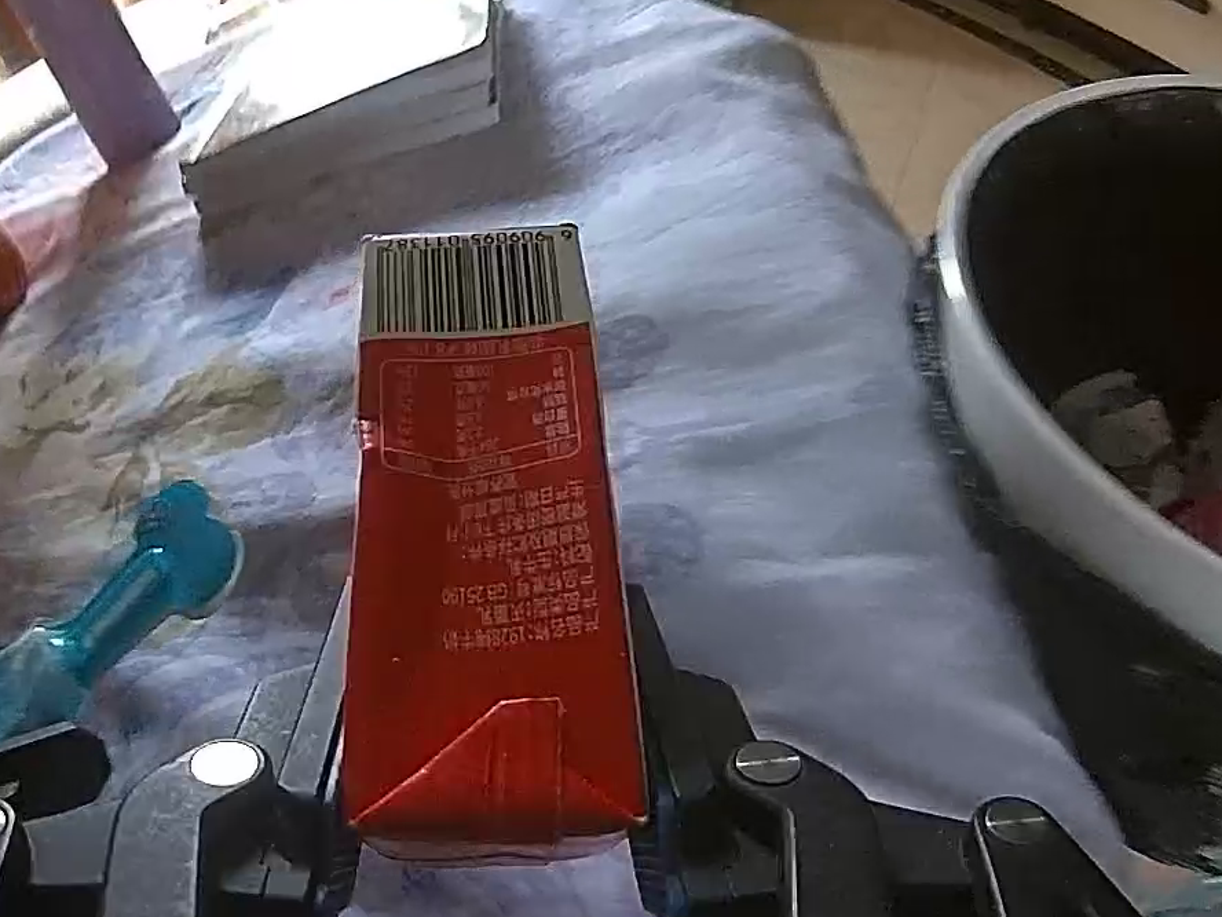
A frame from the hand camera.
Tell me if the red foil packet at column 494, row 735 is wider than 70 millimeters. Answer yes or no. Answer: no
